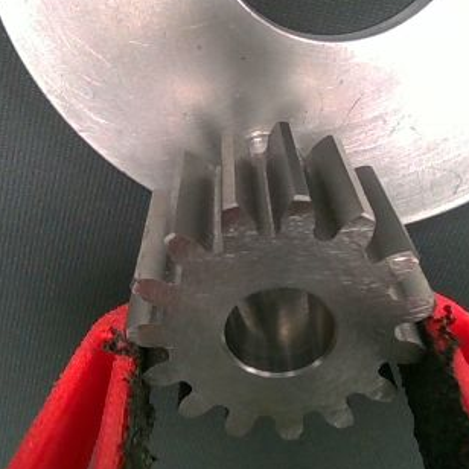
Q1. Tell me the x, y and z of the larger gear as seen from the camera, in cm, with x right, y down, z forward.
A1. 0.8, 1.7, 7.7

